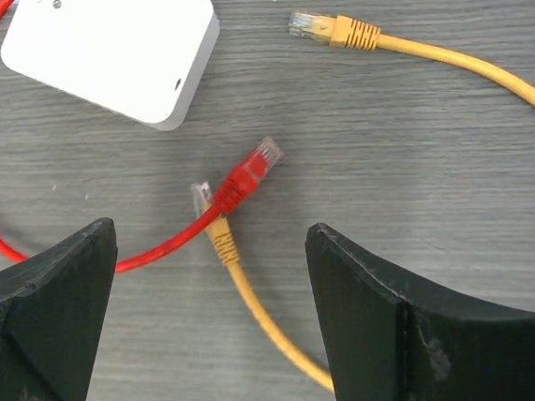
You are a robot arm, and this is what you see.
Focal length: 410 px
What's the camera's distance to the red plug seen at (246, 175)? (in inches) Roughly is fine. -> 8 inches
